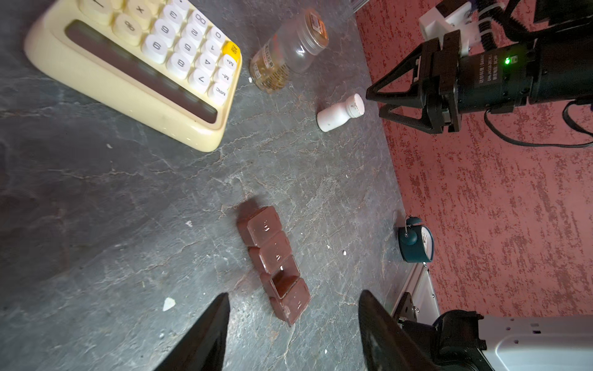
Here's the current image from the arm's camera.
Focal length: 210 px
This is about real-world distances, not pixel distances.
What's the spatial distance between pixel column 253, row 323 and pixel column 184, row 205? Answer in a sentence.
The distance of pixel column 253, row 323 from pixel column 184, row 205 is about 13.1 cm.

How far is pixel column 233, row 78 from me, looking through this camera? Answer in a sentence.
Along the camera's viewing axis, pixel column 233, row 78 is 22.7 cm out.

How far into the scene is pixel column 171, row 78, counting from the camera? Answer in a sentence.
The z-distance from the camera to pixel column 171, row 78 is 17.7 cm.

